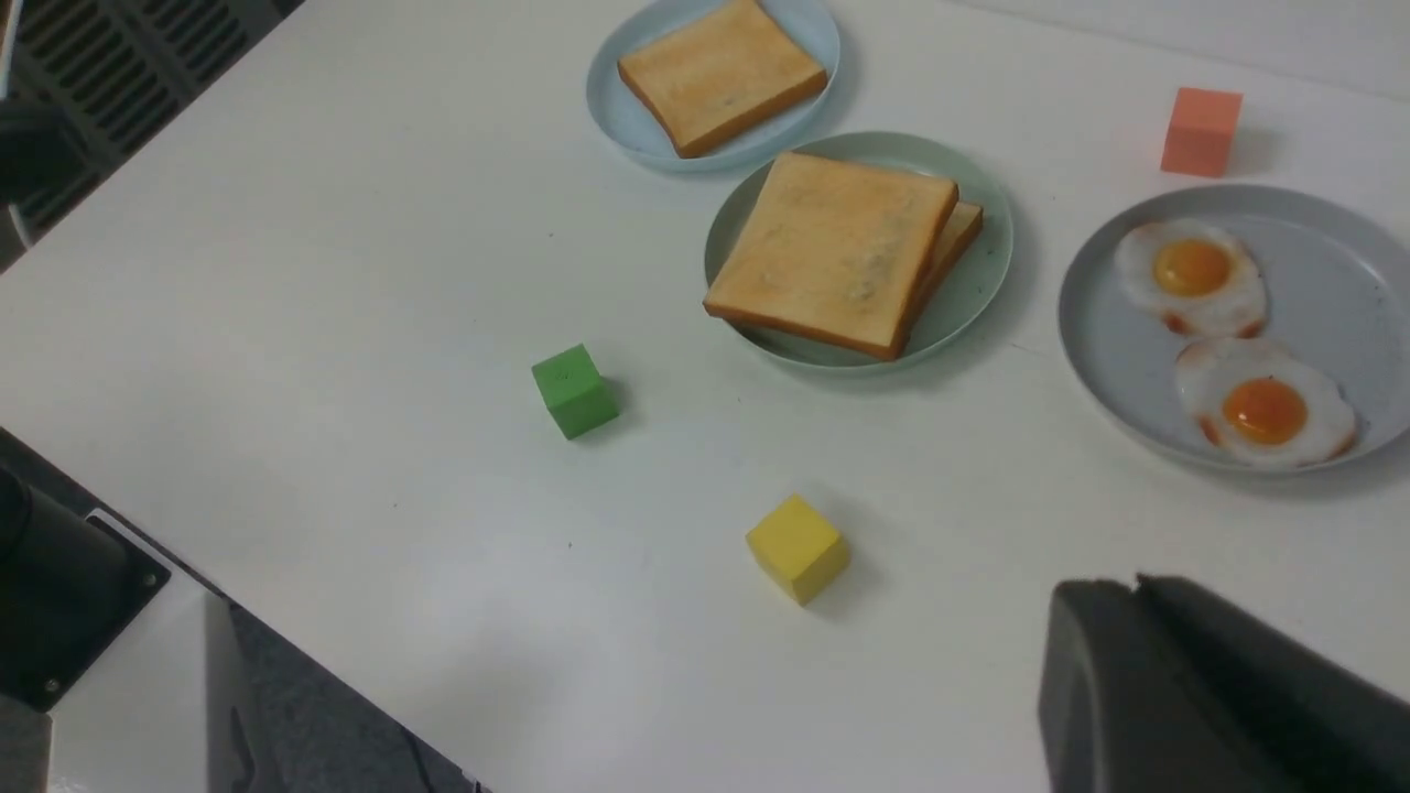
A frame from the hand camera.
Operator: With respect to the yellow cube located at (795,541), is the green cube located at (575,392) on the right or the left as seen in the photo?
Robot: Left
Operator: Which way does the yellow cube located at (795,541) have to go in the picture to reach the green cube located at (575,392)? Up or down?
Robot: Up
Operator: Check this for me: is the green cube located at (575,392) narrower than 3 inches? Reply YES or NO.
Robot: YES
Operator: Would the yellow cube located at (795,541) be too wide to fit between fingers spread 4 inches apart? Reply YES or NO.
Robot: NO
